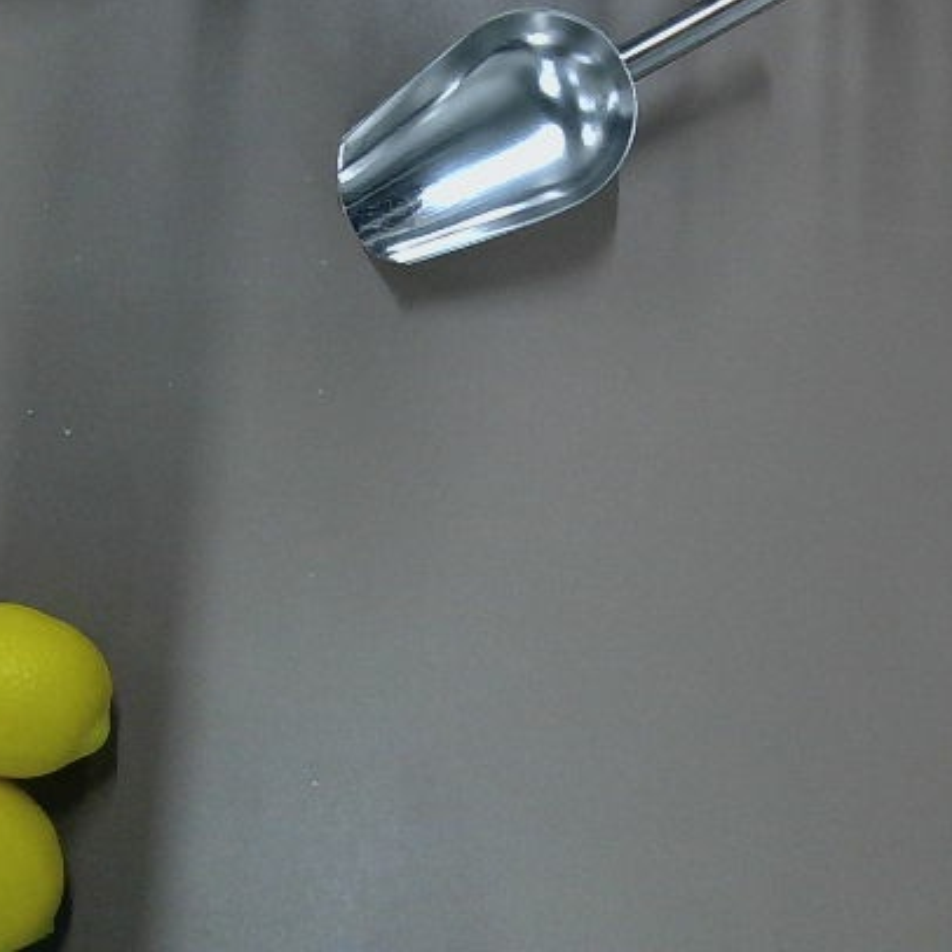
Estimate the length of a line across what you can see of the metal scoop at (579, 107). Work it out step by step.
Physical span ≈ 8.9 cm
Opposite edges: (530, 9), (614, 177)
Span in pixels = √((614 - 530)² + (177 - 9)²) = 188 px
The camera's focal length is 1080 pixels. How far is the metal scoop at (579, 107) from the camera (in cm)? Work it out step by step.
Distance = focal length × physical span / span in pixels = 1080 × 8.9 / 188 = 51.1 cm
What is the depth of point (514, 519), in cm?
52.0
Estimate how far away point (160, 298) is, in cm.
51.8
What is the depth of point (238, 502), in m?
0.51
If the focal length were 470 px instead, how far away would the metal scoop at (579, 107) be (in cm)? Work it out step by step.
Distance = focal length × physical span / span in pixels = 470 × 8.9 / 188 = 22.2 cm
